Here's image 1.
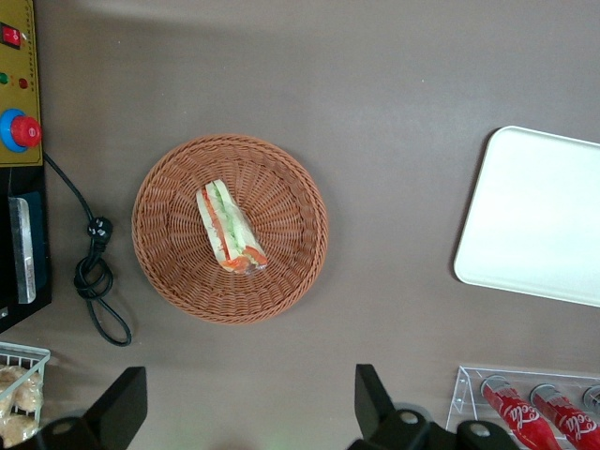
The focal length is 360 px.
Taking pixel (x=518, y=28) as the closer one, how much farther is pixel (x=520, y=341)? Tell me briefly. 10.7 centimetres more distance.
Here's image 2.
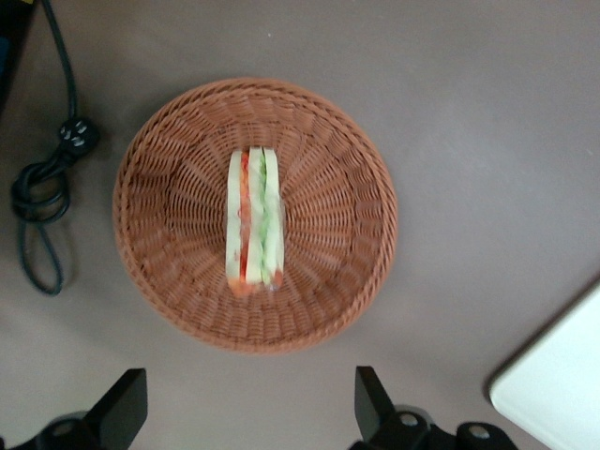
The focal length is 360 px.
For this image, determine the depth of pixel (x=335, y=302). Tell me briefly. Close to 41.0 centimetres.
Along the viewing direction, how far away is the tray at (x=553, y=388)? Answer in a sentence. I'd say 47.4 centimetres.
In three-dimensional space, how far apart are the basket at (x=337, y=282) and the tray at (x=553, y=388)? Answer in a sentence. I'd say 32.8 centimetres.
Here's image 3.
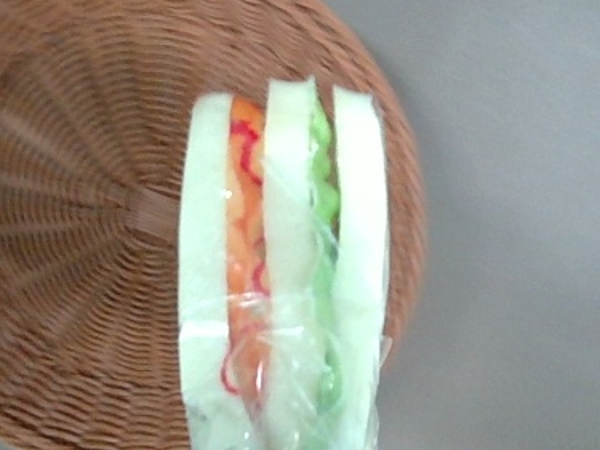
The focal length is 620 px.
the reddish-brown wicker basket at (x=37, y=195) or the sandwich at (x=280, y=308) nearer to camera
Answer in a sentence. The sandwich is the nearer one.
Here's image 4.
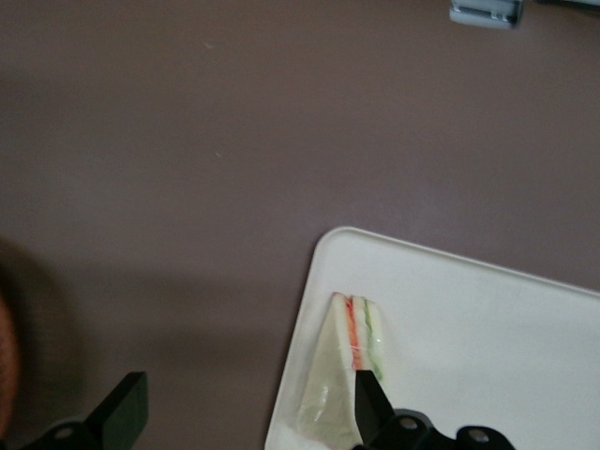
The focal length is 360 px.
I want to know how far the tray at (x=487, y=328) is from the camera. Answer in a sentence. It's roughly 39.2 centimetres from the lens.
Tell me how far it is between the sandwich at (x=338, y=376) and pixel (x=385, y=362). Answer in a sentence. They're about 5.3 centimetres apart.
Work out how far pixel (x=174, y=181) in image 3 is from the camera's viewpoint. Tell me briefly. Around 35.9 centimetres.
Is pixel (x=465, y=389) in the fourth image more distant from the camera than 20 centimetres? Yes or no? Yes.
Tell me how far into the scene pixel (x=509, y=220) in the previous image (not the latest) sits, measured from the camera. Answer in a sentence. I'd estimate 35.4 centimetres.
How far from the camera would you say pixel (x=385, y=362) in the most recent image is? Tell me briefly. Close to 38.2 centimetres.
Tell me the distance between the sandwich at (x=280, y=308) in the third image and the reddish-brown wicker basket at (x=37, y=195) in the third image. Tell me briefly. Roughly 29.3 centimetres in a straight line.
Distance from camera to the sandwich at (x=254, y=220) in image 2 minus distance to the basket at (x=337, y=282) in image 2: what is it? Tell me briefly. Close to -8.9 centimetres.
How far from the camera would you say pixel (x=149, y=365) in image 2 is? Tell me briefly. Around 48.7 centimetres.
